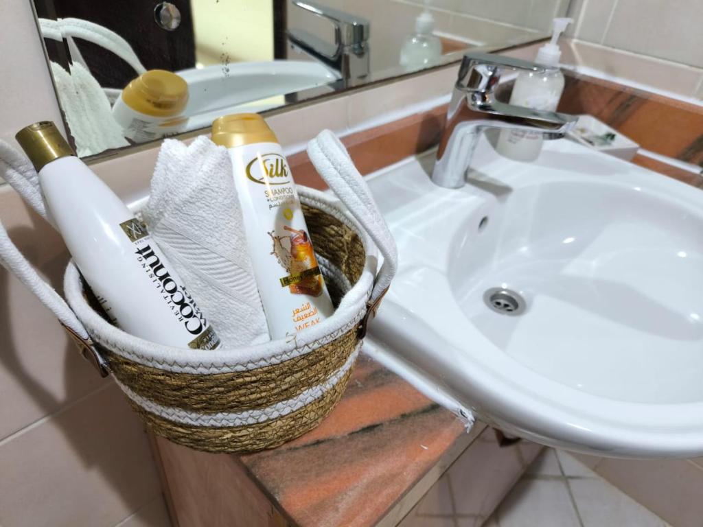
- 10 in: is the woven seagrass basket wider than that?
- no
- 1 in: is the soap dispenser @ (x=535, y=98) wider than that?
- yes
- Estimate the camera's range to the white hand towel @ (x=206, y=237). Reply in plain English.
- Close to 15.9 in.
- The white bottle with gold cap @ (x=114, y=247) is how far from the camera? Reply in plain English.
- Looks like 15.6 in.
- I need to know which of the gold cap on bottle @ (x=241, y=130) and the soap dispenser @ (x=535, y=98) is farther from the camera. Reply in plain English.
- My answer is the soap dispenser.
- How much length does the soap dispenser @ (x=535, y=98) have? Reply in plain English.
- It measures roughly 7.7 in.
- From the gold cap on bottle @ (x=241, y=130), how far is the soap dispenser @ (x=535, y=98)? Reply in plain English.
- Roughly 19.2 in in a straight line.
